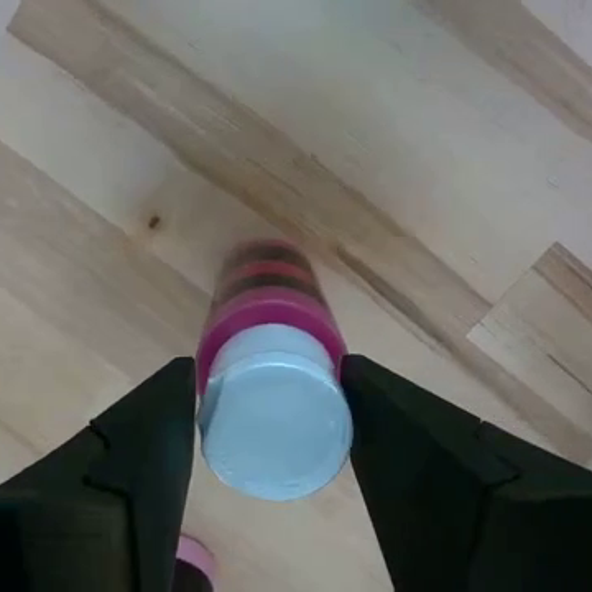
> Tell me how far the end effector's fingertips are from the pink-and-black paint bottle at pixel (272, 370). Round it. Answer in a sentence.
The gap is 2 cm.
